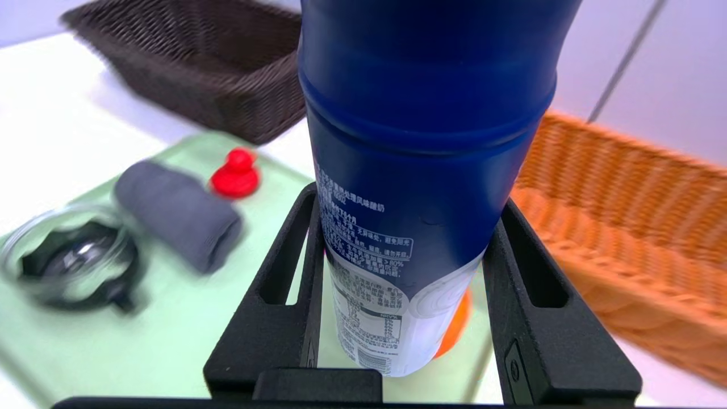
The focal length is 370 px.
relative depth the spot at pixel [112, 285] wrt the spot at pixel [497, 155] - 6.4in
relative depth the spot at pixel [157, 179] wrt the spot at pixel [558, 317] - 8.2in
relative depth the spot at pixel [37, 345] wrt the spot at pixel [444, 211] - 6.2in
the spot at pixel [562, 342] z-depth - 3.6in
